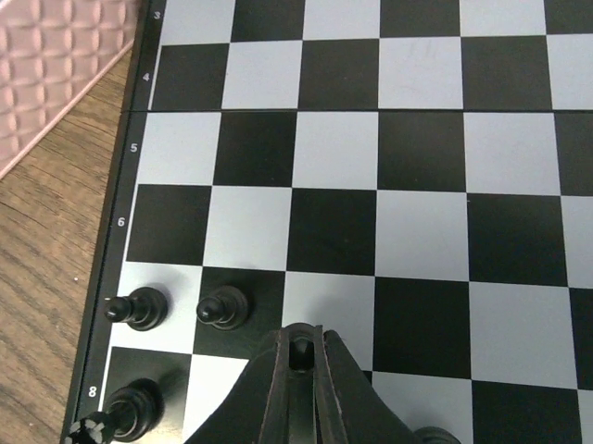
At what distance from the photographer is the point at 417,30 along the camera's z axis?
145 mm

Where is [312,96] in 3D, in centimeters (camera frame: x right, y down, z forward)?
(0.7, -5.0, 14.5)

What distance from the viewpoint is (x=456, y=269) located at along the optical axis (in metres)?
0.124

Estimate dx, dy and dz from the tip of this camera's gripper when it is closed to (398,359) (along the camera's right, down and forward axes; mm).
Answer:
(33, 11, 25)

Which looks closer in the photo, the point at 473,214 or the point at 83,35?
the point at 473,214

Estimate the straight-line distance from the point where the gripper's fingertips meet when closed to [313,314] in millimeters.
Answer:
32

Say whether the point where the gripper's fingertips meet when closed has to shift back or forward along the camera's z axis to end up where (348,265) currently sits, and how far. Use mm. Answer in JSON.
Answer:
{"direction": "forward", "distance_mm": 33}

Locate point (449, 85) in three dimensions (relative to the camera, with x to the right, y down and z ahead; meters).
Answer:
(0.060, -0.053, 0.138)

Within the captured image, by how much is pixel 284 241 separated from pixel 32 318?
0.389 ft

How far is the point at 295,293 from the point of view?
0.129 m

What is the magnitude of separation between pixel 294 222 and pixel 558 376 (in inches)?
3.90

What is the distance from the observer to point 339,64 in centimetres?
14.6

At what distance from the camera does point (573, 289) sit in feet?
0.388

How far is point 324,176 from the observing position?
0.137 meters

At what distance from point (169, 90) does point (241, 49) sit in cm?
3.6

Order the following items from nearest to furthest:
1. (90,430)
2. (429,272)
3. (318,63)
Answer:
(90,430)
(429,272)
(318,63)

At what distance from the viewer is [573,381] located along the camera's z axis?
0.369 feet

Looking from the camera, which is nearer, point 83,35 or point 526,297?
point 526,297

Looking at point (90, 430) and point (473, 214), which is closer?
point (90, 430)

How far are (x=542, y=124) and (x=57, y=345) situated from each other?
0.697 ft

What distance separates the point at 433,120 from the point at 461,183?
27 mm

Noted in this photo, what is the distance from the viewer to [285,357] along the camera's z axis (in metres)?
0.078

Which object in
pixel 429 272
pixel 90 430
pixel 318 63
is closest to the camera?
pixel 90 430

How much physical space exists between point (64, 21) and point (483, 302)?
0.196m

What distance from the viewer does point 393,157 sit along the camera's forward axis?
135mm

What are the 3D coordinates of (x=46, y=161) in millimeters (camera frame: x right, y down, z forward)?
(-120, -29, 173)

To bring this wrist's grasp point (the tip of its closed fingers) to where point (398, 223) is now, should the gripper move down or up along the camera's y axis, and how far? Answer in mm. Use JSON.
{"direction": "up", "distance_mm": 34}
